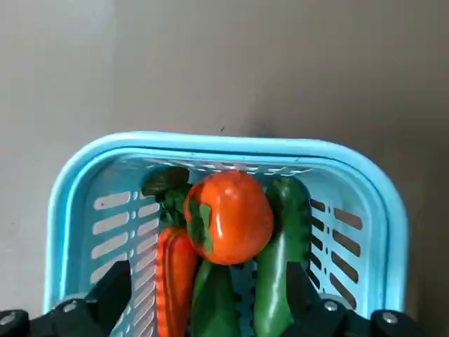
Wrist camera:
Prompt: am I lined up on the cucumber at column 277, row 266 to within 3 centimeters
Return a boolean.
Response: False

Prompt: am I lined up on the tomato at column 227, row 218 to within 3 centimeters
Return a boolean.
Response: True

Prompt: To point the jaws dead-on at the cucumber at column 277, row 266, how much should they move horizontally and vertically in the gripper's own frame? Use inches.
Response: Move the gripper 2.3 inches right and 1.9 inches down.

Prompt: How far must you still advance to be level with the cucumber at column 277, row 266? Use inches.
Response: Looks like 3.8 inches.

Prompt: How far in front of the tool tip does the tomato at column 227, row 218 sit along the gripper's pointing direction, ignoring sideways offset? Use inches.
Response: Around 2.5 inches to go.

